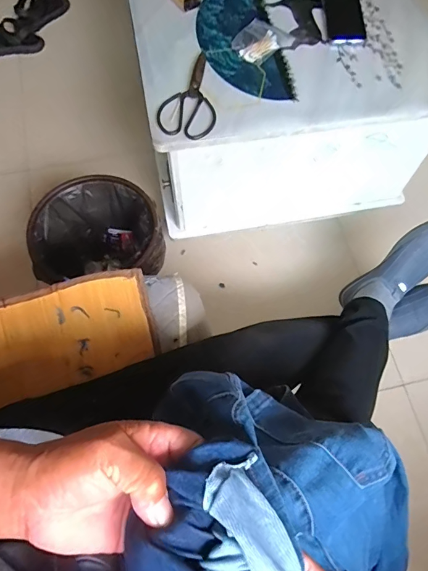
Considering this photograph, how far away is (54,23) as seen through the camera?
4.642ft

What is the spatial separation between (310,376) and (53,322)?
39.4cm

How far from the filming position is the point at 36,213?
76.9cm

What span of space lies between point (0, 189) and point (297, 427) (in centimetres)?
112.0

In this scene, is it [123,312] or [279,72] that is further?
[279,72]

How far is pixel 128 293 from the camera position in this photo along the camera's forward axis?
0.558 m

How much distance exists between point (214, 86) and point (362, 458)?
25.86 inches

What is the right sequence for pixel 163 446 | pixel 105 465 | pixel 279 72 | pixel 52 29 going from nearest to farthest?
pixel 105 465 → pixel 163 446 → pixel 279 72 → pixel 52 29

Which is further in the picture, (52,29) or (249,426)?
(52,29)

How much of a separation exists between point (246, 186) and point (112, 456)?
27.84 inches

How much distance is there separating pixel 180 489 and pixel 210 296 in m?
0.766

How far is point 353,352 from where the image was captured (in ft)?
2.075

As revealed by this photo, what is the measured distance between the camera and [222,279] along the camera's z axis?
103.0 centimetres

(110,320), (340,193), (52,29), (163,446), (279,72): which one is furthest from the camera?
(52,29)

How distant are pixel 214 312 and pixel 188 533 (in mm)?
776

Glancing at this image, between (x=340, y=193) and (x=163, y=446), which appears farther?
(x=340, y=193)

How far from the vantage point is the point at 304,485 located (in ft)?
0.984

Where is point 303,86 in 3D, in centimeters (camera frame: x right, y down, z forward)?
(16.5, -36.4, 74.3)

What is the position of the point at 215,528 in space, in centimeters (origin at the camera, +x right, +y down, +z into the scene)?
(0.1, 16.5, 26.3)

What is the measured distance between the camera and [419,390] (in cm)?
91.9

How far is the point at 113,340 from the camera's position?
55.8cm

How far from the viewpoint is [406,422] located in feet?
2.779

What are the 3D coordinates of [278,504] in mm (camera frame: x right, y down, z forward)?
(45, 153, 269)
